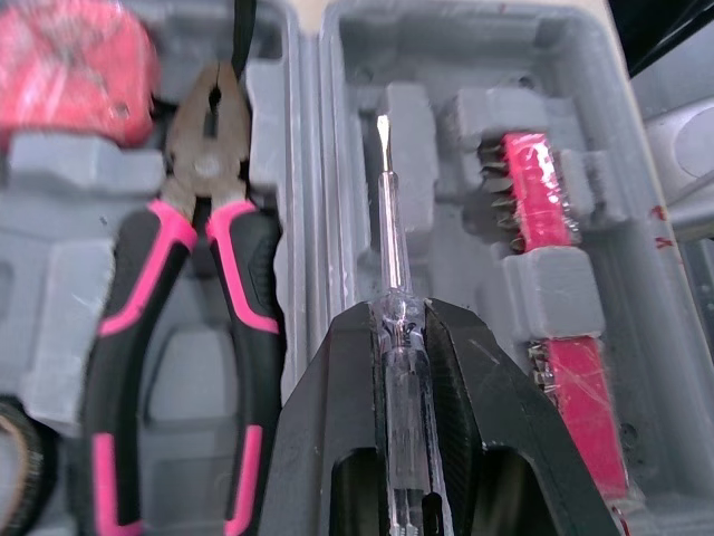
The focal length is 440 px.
In this picture, how far from the camera is the spot at (x=394, y=286)? Give it in centimetres. Answer in JSON.
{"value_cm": 10.2}
In this picture, how far from the camera is the pliers near (x=204, y=168)? Give it in centimetres. Answer in JSON.
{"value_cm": 14.4}
In this picture, how far from the camera is the spot at (x=251, y=223)? Give it in centimetres. Answer in JSON.
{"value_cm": 13.8}
